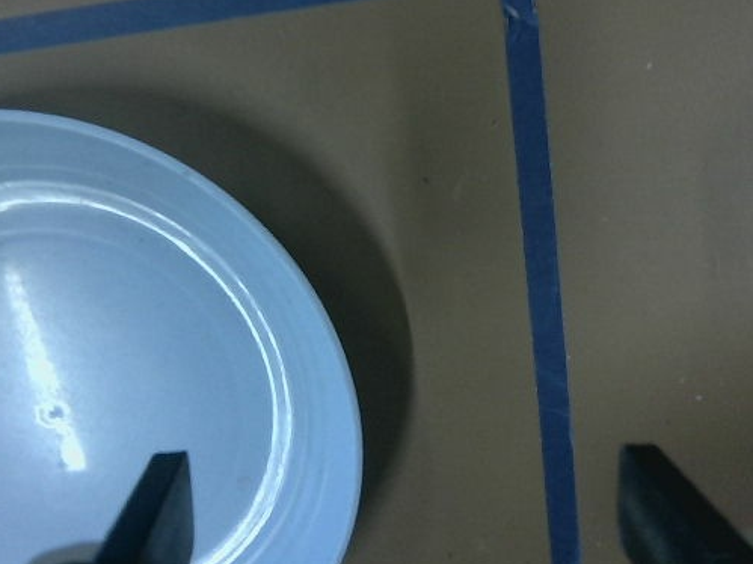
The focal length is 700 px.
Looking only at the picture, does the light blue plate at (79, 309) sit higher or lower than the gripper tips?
Higher.
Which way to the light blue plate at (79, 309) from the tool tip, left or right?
Left.
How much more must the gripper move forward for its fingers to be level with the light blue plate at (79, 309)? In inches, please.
2.2 in.
